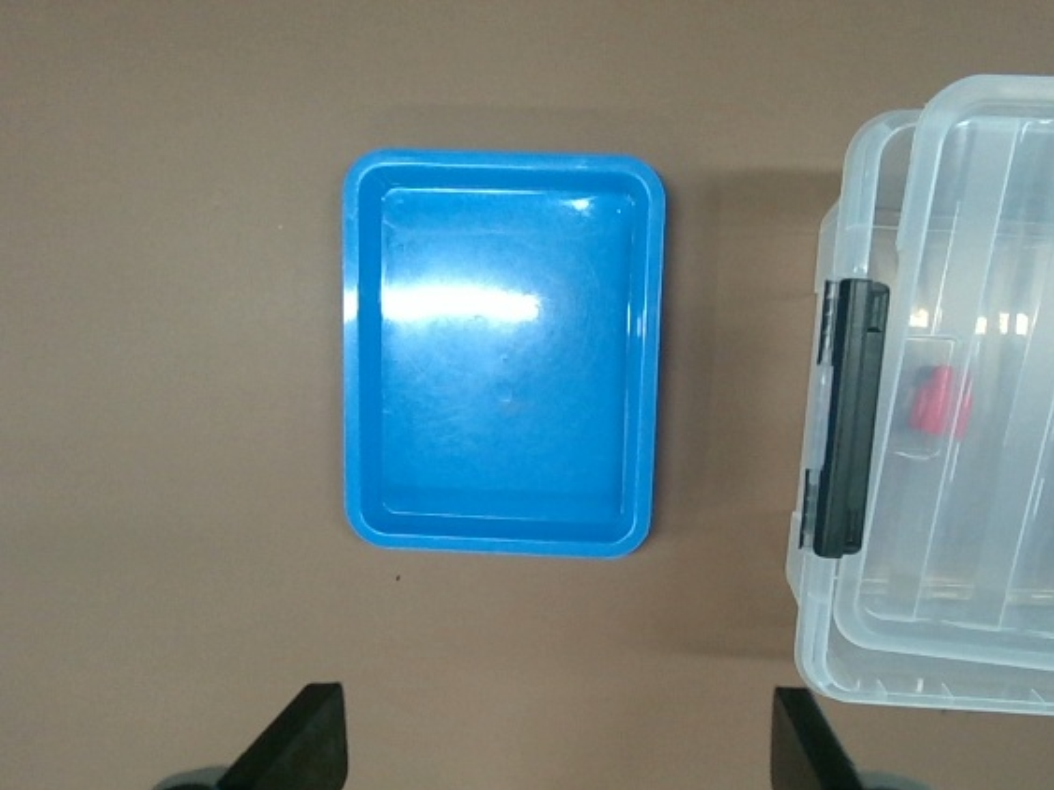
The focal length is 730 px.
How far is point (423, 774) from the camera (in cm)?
69.1
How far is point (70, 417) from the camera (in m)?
0.649
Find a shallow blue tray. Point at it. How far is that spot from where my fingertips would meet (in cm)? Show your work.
Where the fingertips would meet: at (558, 730), depth ≈ 16.4 cm
Shallow blue tray: at (363, 355), depth ≈ 61.7 cm
Ahead = object depth - fingertip depth = 61.7 - 16.4 = 45.3 cm
Right of the fingertips ≈ -19.5 cm
Down from the fingertips ≈ -14.8 cm
Total distance = √(ahead² + right² + down²) = √(45.3² + (-19.5)² + (-14.8)²) = 51.5 cm
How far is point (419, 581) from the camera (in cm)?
66.3
